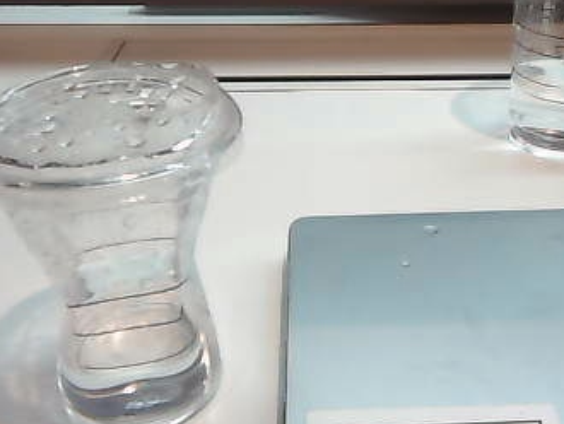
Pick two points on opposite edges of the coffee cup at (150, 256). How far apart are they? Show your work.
True span ≈ 14.0 cm
Edges: (67, 70), (212, 393)
Span in the image = sqrt((212 - 67)^2 + (393 - 70)^2) = 354 px
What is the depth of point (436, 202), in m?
0.449
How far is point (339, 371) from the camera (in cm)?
30.0
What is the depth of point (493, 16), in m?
0.729
